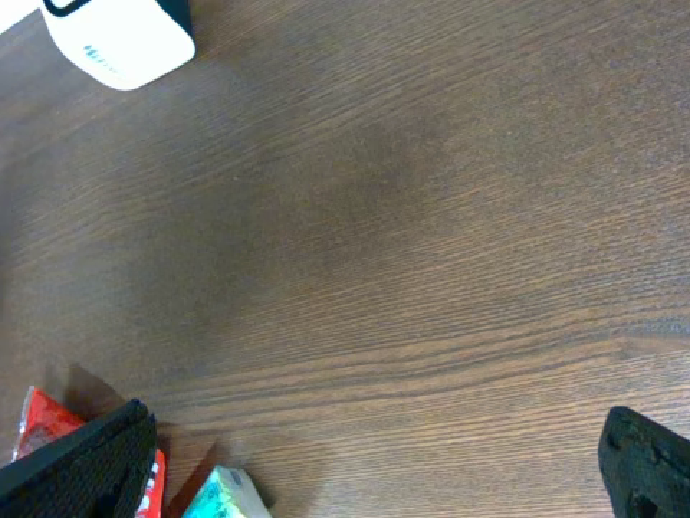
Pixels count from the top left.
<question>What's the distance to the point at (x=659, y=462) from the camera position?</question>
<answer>7.3 cm.</answer>
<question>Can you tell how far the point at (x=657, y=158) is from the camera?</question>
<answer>22.1 cm.</answer>
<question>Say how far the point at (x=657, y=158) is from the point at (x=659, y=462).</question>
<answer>19.9 cm.</answer>
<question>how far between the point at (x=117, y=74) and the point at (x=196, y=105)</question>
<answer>6.8 cm.</answer>
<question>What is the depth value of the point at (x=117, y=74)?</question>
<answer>36.8 cm.</answer>
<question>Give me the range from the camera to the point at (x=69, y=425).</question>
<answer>35.5 cm.</answer>
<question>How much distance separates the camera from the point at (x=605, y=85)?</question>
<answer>23.5 cm.</answer>
